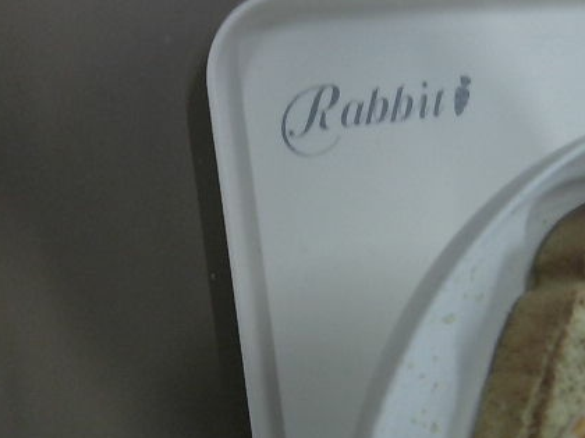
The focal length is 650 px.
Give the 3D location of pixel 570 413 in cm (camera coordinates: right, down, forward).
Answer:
(7.4, 5.2, 17.3)

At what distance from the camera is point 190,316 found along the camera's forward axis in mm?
250

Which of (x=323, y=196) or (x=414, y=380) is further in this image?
(x=323, y=196)

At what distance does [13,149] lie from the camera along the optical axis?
0.758 feet

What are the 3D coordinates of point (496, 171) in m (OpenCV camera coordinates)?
(0.090, -0.021, 0.285)

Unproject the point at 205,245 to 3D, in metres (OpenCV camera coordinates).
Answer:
(-0.034, 0.010, 0.251)

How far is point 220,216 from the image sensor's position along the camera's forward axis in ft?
0.828

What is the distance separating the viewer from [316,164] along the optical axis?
10.30 inches

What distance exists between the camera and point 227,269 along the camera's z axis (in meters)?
0.254

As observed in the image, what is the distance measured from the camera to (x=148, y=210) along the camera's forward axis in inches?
9.64

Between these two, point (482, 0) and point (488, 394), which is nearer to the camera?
point (488, 394)

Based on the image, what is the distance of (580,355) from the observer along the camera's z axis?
0.174 meters

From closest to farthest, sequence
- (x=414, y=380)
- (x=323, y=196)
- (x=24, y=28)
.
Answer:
1. (x=414, y=380)
2. (x=24, y=28)
3. (x=323, y=196)

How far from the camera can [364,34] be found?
0.266m

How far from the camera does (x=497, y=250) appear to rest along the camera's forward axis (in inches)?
7.13

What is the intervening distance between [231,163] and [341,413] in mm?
111

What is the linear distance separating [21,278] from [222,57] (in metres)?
0.109

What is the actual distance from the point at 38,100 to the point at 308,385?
0.493ft

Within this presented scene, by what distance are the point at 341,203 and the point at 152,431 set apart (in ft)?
0.375

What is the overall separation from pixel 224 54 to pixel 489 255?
12.6 cm

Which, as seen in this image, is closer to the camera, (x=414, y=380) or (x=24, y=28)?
(x=414, y=380)

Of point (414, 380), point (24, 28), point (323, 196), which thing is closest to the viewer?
point (414, 380)

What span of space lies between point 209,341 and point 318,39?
12.8 cm
